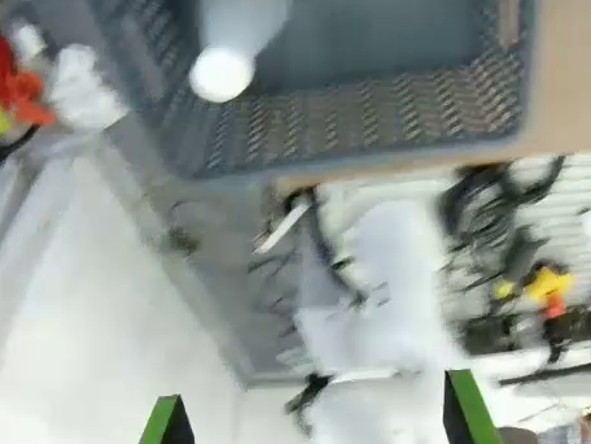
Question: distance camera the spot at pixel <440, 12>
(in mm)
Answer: 399 mm, roughly.

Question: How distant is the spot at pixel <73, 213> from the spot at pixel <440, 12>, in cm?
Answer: Roughly 144.1 cm.

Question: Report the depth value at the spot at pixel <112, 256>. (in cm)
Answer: The spot at pixel <112, 256> sits about 168.1 cm away.

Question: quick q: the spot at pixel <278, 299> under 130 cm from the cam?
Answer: no

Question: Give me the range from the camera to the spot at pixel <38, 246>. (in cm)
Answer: It's roughly 139.3 cm from the lens.

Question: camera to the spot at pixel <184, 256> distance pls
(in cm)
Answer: Somewhere near 210.3 cm.

